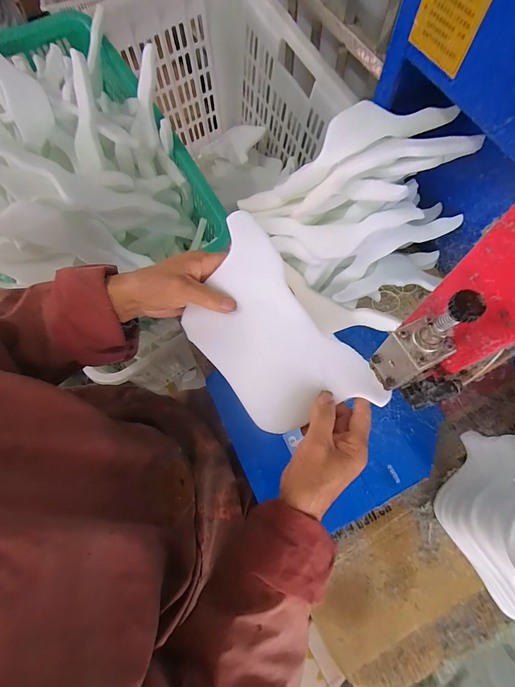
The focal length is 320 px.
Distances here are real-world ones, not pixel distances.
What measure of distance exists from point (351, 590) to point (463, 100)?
612mm

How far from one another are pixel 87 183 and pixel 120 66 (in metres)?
0.29

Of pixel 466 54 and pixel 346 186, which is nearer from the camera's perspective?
pixel 466 54

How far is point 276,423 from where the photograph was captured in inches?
13.93

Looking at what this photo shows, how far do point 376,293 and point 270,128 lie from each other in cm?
59.3

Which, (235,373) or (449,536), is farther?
(449,536)

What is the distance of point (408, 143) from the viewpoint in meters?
0.44

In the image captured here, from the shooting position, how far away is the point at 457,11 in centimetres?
31.8

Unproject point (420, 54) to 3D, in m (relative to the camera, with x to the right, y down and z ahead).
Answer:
(0.183, -0.324, 0.365)

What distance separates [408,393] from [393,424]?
0.26 meters

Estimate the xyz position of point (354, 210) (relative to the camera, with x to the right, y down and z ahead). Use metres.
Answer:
(0.147, -0.201, 0.491)

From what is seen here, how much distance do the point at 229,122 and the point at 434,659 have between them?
1.20 m

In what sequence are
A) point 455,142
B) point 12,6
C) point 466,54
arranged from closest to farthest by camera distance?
point 466,54, point 455,142, point 12,6

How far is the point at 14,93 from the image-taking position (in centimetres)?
47.9

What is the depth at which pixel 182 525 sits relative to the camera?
44.1 cm

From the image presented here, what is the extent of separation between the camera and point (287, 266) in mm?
523

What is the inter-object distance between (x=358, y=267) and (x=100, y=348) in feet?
1.30

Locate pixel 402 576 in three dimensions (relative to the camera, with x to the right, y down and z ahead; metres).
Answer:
(0.202, 0.324, 0.452)

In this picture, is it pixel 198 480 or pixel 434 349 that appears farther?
pixel 198 480

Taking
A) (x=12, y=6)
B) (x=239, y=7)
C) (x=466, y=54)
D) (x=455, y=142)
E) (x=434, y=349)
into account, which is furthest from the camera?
(x=12, y=6)

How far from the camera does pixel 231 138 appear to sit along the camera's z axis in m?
0.92

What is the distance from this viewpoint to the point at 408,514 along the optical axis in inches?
18.83

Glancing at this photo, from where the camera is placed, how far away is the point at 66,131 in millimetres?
531
